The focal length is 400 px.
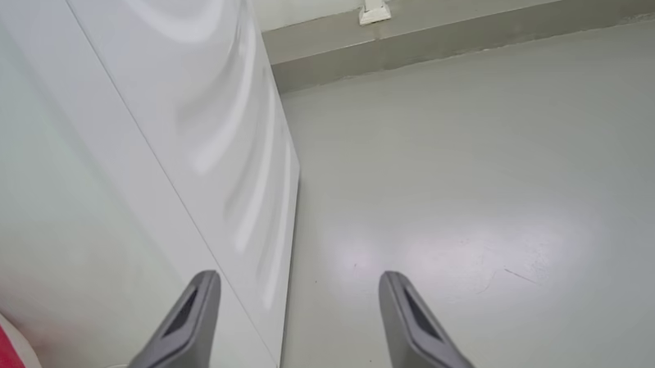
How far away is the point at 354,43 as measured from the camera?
1023 mm

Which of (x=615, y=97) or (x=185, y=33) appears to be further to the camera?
(x=615, y=97)

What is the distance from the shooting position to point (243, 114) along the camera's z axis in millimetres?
462

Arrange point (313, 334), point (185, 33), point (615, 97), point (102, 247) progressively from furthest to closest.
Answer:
point (615, 97) > point (313, 334) > point (185, 33) > point (102, 247)

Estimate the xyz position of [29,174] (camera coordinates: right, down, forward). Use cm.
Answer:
(-16.1, -0.6, 20.5)

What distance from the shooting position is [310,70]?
104.4 cm

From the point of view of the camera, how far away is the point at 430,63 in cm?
103.5

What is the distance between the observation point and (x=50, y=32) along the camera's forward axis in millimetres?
187

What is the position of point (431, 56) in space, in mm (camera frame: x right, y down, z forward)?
(235, -289, 1026)

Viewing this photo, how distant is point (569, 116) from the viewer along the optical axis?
75.7 centimetres

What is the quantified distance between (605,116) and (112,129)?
2.559 feet

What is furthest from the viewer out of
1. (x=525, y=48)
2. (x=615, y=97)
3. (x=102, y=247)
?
(x=525, y=48)

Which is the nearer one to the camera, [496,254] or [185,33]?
[185,33]

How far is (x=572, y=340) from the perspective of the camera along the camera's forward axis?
43.9cm

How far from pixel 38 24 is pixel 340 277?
45.7 centimetres

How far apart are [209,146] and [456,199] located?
423mm

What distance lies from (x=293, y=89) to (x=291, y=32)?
203 mm

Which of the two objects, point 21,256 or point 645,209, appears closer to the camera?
point 21,256

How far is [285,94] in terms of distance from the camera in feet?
3.524

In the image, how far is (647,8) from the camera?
0.962 m

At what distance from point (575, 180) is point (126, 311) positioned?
24.65 inches

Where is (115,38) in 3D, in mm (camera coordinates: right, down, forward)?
(-125, -85, 240)

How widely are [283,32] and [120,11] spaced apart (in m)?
0.992
